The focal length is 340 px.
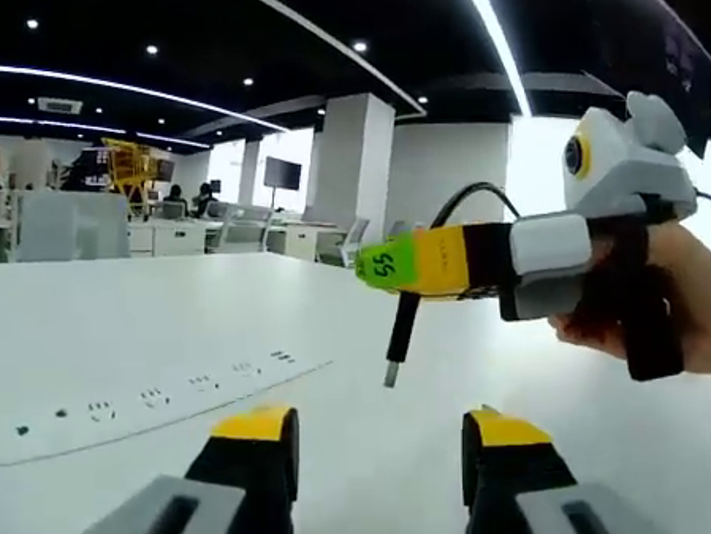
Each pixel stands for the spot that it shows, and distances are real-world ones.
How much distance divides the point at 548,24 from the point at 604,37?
586 mm

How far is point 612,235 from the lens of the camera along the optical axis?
0.11 metres

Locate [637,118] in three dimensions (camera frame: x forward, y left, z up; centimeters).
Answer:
(11.4, -14.7, 7.6)

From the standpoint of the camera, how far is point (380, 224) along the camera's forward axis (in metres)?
4.45

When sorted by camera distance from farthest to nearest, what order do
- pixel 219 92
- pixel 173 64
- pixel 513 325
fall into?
pixel 219 92 > pixel 173 64 > pixel 513 325

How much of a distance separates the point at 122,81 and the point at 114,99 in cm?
60.9

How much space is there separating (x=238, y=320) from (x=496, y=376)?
28.8 cm

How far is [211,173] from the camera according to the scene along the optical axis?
5732mm

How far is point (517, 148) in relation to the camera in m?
3.99

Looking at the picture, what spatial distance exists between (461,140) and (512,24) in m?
2.39

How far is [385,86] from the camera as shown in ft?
13.27

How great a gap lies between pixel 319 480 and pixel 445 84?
14.498 ft

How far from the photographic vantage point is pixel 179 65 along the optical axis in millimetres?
3414

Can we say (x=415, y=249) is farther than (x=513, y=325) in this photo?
No

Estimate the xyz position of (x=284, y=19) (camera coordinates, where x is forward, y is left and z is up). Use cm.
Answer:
(261.2, 75.2, 244.2)

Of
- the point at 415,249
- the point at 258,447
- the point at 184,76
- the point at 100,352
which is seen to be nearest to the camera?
the point at 258,447

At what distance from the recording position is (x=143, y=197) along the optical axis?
78.33 inches

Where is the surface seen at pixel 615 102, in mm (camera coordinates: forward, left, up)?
(2733, -3108, 1945)

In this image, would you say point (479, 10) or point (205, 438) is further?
point (479, 10)

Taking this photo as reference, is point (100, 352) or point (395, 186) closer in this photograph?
point (100, 352)

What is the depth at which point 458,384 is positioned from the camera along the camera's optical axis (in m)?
0.27

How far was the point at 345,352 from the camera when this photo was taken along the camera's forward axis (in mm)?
324

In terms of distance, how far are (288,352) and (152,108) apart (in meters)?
6.12
